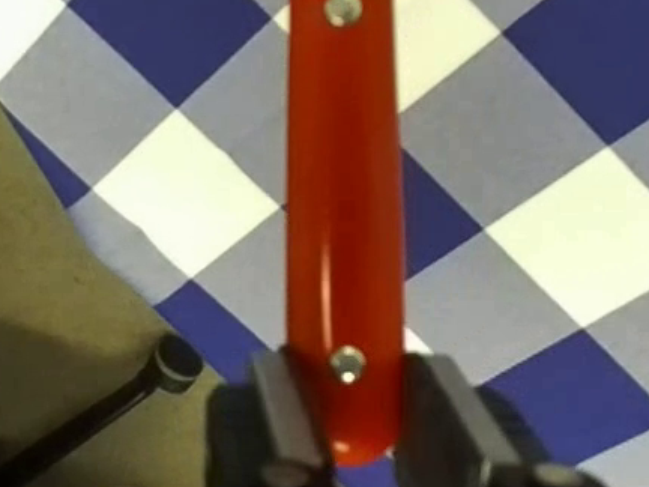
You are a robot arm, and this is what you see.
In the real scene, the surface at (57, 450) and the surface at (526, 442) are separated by 126 cm, point to point.
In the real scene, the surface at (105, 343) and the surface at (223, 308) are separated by 107 cm, point to point.
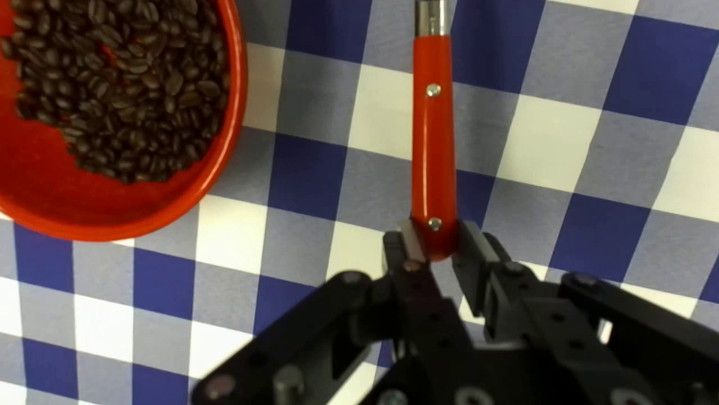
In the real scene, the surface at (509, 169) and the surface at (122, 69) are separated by 21 cm, point to point.
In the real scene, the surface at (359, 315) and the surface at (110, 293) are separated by 22 cm, point to point.
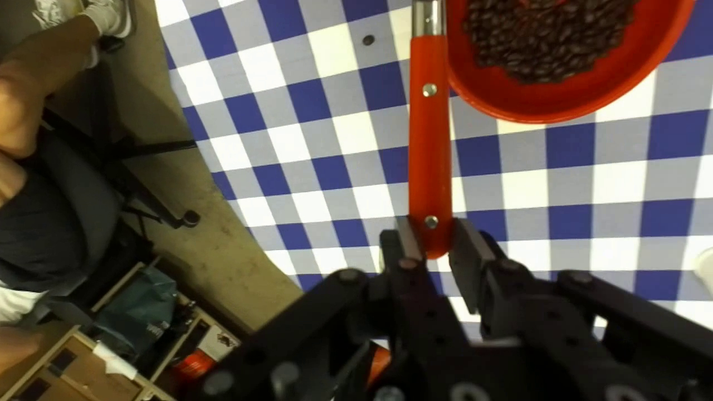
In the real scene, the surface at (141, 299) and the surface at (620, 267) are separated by 167 cm, point to point.
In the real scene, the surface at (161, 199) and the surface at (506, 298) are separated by 164 cm, point to point.
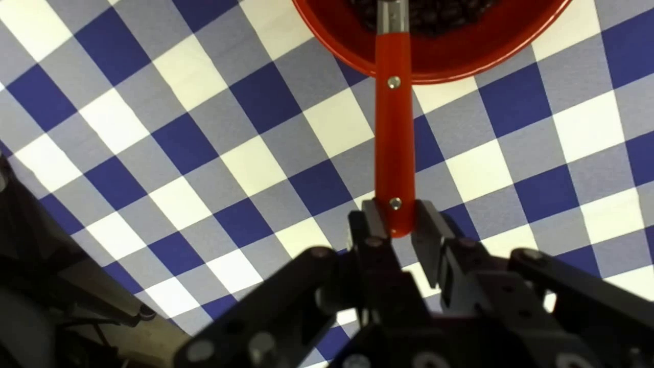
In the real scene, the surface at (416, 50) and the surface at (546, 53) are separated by 9 cm, point to point.
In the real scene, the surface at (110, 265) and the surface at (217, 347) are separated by 36 cm, point to point.
